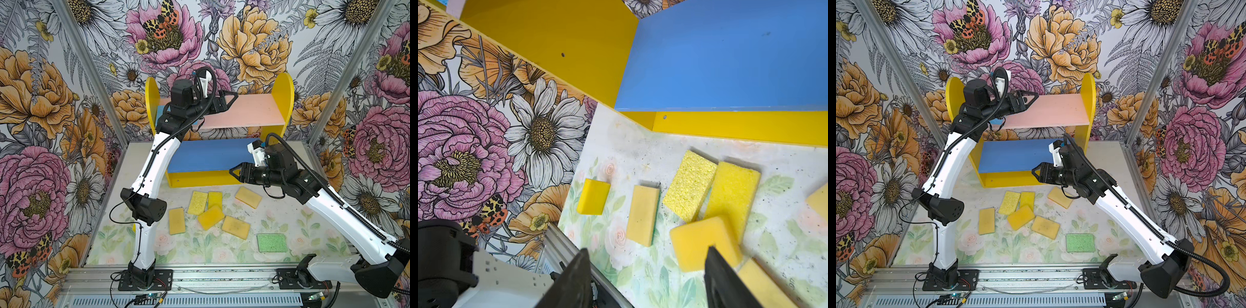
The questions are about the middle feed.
<question>I'd like to know the width of the small yellow sponge at (593, 201).</question>
<answer>0.072 m.</answer>
<question>The small yellow sponge at (593, 201) is how far from the camera?</question>
<answer>0.540 m.</answer>
